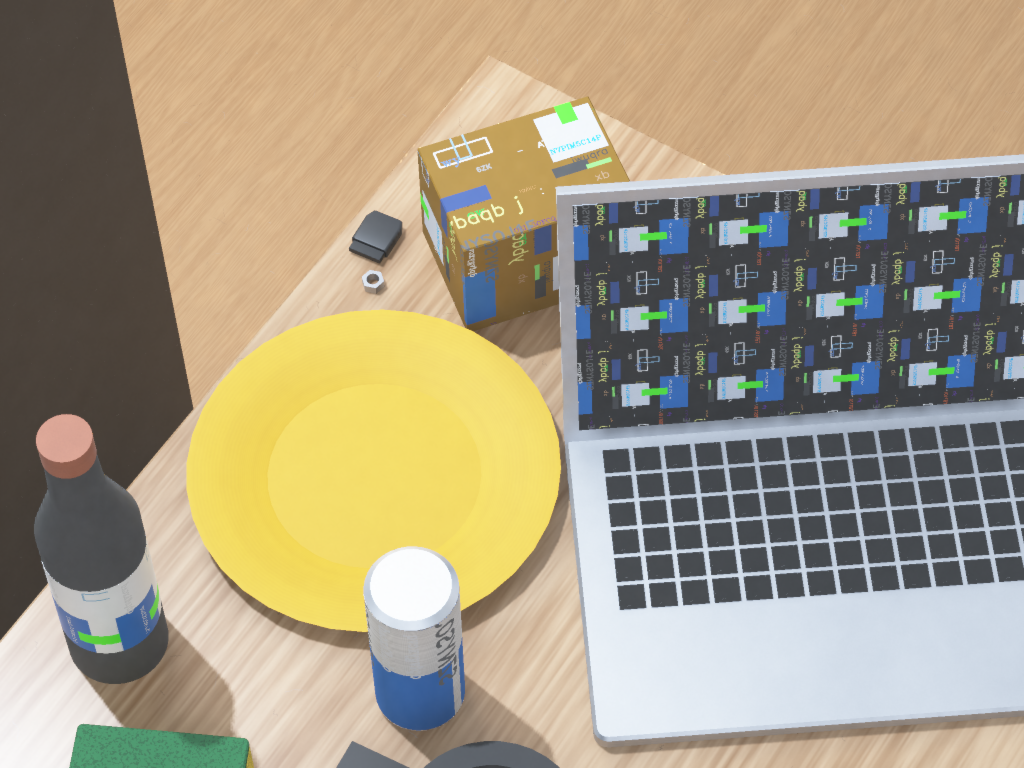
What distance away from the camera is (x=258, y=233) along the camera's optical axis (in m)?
2.987

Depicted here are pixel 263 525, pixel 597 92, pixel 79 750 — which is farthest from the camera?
pixel 597 92

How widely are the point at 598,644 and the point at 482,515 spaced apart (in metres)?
0.115

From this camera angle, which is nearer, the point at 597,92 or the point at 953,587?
the point at 953,587

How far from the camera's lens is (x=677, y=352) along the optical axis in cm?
177.7

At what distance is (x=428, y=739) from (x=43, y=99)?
74.1 cm

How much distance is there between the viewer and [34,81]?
222.0cm

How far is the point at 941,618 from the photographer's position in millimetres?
1747

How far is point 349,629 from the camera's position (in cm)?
174.5

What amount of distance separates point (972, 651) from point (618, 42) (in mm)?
1482

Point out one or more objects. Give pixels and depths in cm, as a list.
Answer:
- laptop (796,447): 181.1 cm
- plug (376,236): 190.6 cm

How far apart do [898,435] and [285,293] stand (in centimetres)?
123.0

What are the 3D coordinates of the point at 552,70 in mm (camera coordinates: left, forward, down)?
(-43, 3095, -330)

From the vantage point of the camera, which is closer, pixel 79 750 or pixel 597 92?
pixel 79 750

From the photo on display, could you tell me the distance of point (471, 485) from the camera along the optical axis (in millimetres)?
1810

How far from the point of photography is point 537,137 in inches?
72.56

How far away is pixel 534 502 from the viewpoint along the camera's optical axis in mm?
1792

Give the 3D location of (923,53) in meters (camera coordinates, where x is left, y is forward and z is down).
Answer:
(-0.434, 3.101, -0.348)
